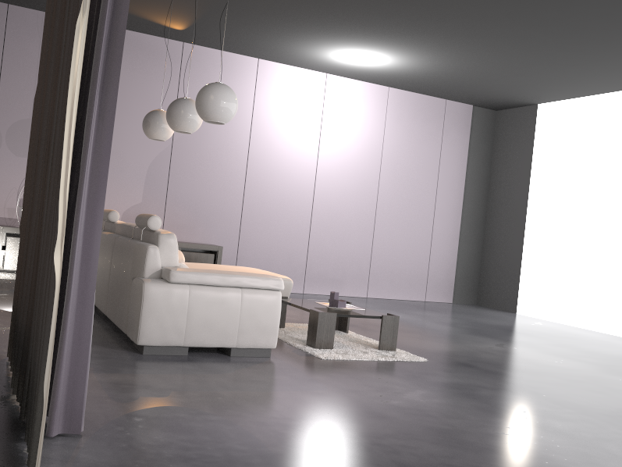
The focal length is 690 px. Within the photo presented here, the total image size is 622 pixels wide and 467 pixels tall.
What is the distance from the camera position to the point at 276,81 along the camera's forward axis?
29.6 feet

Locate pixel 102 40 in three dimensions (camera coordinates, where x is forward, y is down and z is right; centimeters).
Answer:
(252, -71, -77)

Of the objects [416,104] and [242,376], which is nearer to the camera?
[242,376]

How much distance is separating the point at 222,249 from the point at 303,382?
16.5 feet

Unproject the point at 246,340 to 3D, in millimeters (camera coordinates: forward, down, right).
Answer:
(4478, 693, -419)

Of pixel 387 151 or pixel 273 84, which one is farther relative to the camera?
pixel 387 151

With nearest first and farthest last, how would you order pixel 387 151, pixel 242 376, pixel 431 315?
pixel 242 376
pixel 431 315
pixel 387 151

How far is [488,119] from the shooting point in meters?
10.6

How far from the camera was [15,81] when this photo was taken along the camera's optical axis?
765 cm

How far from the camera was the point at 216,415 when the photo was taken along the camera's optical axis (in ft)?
10.2

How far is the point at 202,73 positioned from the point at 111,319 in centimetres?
448

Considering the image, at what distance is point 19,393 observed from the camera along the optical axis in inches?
114

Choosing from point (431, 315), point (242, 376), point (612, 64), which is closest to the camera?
point (242, 376)

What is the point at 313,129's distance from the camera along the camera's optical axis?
30.5ft

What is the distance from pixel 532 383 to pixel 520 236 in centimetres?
555

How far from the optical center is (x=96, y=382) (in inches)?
136

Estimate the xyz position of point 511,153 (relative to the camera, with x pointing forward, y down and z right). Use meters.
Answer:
(10.28, -1.19, 2.98)

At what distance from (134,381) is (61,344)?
1084 mm

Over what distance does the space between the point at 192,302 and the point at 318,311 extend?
1092mm

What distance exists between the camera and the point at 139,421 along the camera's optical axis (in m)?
2.88

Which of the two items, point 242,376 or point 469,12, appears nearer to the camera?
point 242,376

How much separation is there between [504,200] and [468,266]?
3.73 feet

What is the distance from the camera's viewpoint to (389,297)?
9.95m
